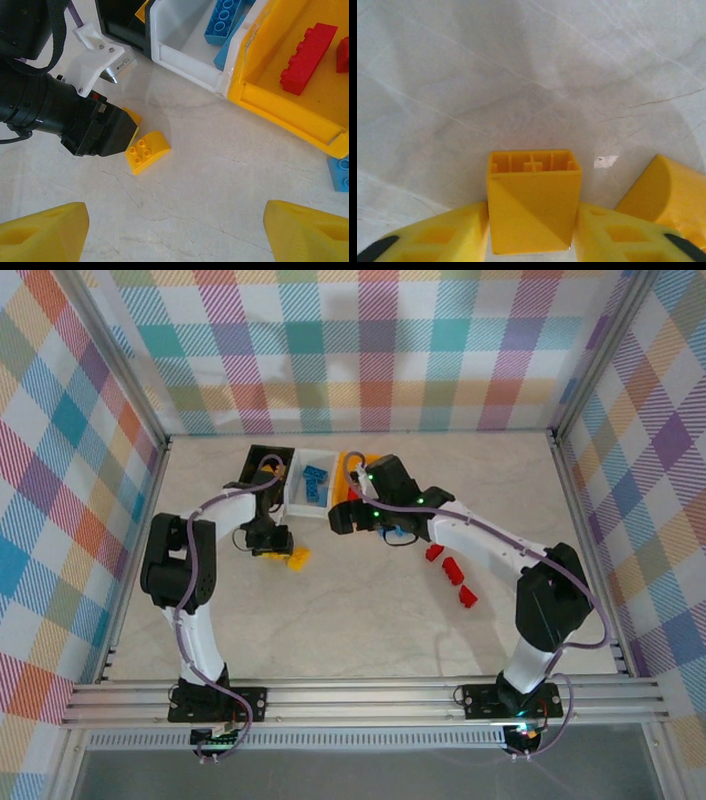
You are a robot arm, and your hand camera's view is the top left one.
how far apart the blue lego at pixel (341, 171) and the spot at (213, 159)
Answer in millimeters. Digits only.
123
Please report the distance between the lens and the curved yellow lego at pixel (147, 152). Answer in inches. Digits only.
10.9
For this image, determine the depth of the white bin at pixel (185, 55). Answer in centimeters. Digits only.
25.4
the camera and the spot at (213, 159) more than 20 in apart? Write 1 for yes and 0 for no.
0
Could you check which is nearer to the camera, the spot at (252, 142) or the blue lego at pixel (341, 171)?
blue lego at pixel (341, 171)
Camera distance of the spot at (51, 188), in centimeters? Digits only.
36.6
